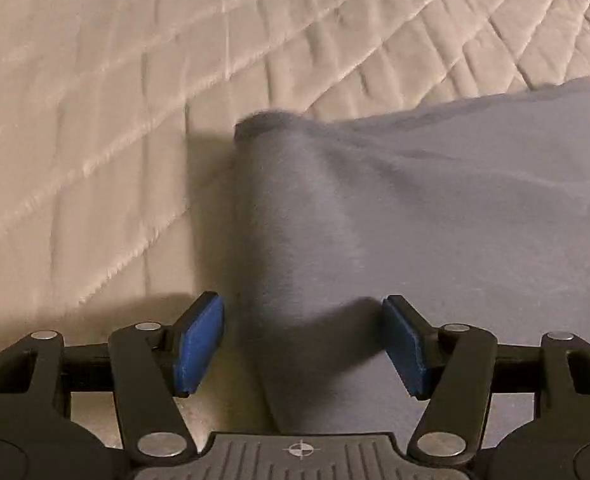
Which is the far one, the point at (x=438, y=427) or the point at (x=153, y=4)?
The point at (x=153, y=4).
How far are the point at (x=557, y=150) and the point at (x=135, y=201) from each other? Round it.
0.23 m.
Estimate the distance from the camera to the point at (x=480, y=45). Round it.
0.32 m.
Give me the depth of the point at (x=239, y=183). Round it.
0.18 m.
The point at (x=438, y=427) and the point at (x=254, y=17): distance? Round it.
0.26 m.
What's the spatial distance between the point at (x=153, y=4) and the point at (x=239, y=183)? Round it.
0.15 m.
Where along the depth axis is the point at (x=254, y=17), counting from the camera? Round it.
0.27 m.
